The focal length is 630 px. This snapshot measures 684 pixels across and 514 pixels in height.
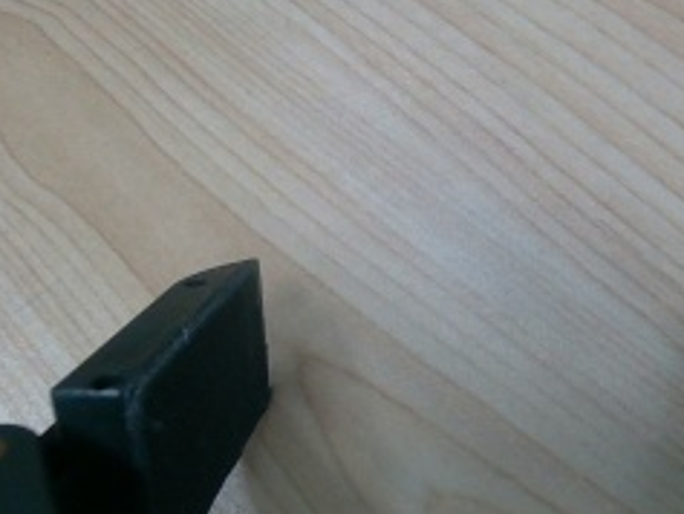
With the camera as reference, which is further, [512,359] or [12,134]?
[12,134]

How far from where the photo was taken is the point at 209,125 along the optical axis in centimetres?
13.4

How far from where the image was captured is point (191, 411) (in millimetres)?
72

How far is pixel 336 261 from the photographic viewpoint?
4.50 inches

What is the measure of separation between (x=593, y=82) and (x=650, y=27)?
2.2 cm

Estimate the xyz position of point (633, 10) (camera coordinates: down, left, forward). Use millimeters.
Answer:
(-56, -66, 135)

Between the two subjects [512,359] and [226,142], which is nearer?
[512,359]

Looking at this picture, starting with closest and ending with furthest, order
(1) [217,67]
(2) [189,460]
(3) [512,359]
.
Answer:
1. (2) [189,460]
2. (3) [512,359]
3. (1) [217,67]

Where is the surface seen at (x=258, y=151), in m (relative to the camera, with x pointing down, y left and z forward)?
(-0.021, 0.016, 0.129)

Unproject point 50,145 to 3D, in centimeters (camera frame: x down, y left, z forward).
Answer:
(-2.2, 5.7, 13.8)

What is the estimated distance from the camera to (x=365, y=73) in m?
0.136

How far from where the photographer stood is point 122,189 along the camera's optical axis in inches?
5.09

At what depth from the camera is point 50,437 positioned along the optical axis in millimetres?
66

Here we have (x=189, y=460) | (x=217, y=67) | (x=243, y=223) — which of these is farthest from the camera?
(x=217, y=67)

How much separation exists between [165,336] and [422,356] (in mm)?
46

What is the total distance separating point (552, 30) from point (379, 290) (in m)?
0.073

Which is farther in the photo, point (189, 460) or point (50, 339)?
point (50, 339)

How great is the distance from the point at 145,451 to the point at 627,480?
6.7cm

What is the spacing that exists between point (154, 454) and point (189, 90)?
94 millimetres

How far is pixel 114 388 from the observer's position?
62mm

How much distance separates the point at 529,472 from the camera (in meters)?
0.091

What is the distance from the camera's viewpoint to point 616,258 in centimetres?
10.6
